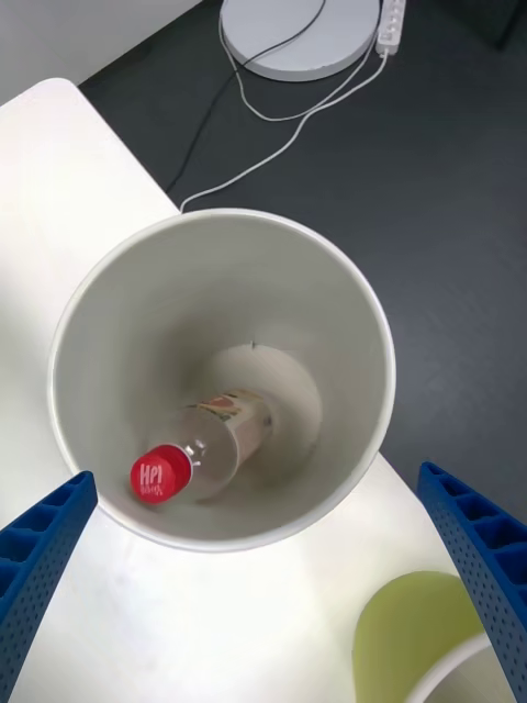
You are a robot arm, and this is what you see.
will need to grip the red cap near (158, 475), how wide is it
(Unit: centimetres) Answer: Just about 3.7 cm.
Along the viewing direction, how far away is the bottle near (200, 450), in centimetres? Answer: About 28.8 cm from the camera.
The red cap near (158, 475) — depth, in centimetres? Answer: About 25.5 cm from the camera.
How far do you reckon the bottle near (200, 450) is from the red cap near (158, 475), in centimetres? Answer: 3.9 cm
